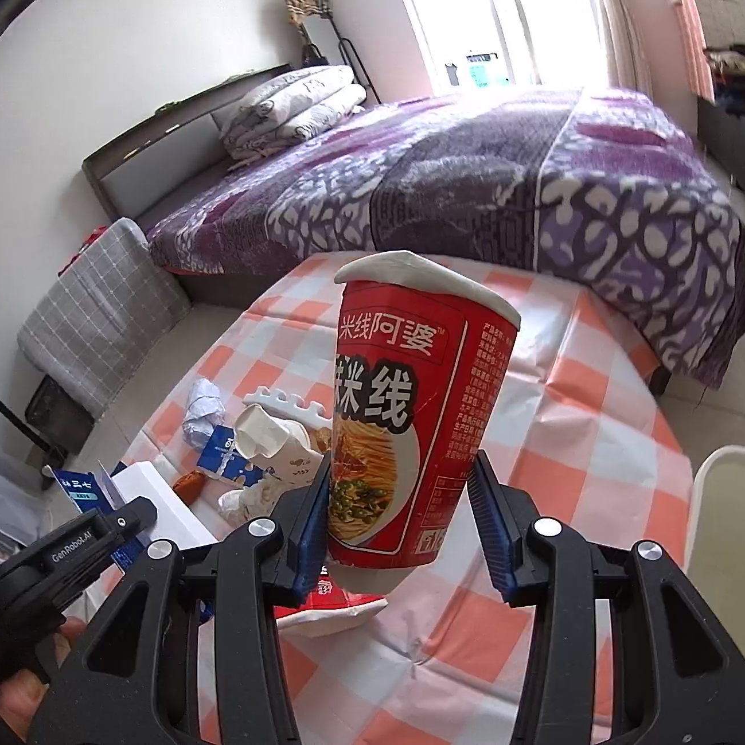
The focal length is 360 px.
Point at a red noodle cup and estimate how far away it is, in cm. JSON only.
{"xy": [424, 339], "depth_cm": 8.5}
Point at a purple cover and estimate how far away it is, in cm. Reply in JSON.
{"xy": [580, 187], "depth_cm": 35.2}
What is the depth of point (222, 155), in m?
1.468
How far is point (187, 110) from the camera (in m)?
1.216
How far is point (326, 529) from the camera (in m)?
0.092
